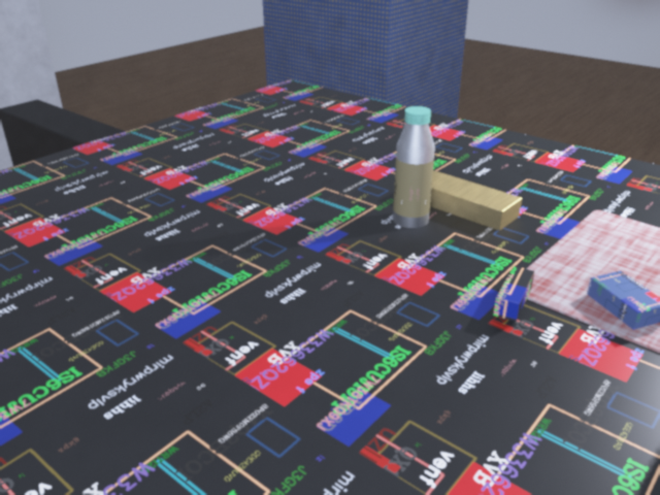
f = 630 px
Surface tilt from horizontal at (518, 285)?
0 deg
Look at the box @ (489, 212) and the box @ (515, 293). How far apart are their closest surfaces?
12.4 centimeters
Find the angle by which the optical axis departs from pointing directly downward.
60 deg
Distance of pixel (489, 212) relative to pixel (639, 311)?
23.8 centimeters
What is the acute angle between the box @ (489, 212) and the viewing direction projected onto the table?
48 deg
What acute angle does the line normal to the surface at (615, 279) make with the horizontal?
90 deg
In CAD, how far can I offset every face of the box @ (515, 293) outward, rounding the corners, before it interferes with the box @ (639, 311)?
5.6 centimeters
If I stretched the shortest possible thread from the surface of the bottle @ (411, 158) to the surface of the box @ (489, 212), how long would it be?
2.5 centimeters
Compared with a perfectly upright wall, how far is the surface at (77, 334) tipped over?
90 deg
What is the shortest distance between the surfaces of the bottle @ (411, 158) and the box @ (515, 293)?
15.7 centimeters
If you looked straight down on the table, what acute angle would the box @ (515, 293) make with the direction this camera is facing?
28 deg
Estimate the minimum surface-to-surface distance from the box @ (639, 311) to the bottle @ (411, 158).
22.0 centimeters
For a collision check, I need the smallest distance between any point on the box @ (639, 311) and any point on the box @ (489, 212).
15.6 centimeters
